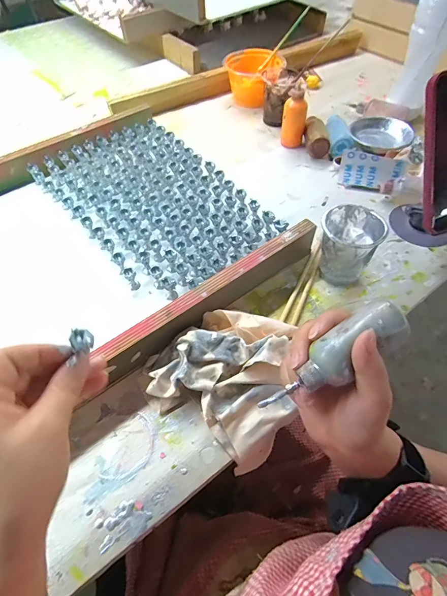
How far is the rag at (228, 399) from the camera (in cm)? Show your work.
Edge pixels: (236, 311), (236, 475)
True span ≈ 16.2 cm
Span in pixels = 475 - 311 = 164 px
Focal length ≈ 340 px
Distance = focal length × true span / span in pixels = 340 × 16.2 / 164 = 33.6 cm
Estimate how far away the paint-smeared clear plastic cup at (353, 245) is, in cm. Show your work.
Edge pixels: (348, 204), (348, 285)
True span ≈ 9.4 cm
Span in pixels = 285 - 204 = 81 px
Distance = focal length × true span / span in pixels = 340 × 9.4 / 81 = 39.5 cm
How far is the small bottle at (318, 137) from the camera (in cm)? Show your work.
Edge pixels: (313, 116), (318, 159)
True span ≈ 7.4 cm
Span in pixels = √((318 - 313)² + (159 - 116)²) = 43 px
Distance = focal length × true span / span in pixels = 340 × 7.4 / 43 = 58.5 cm
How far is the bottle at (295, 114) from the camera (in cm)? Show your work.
Edge pixels: (298, 87), (290, 149)
True span ≈ 10.2 cm
Span in pixels = √((298 - 290)² + (149 - 87)²) = 63 px
Distance = focal length × true span / span in pixels = 340 × 10.2 / 63 = 55.0 cm
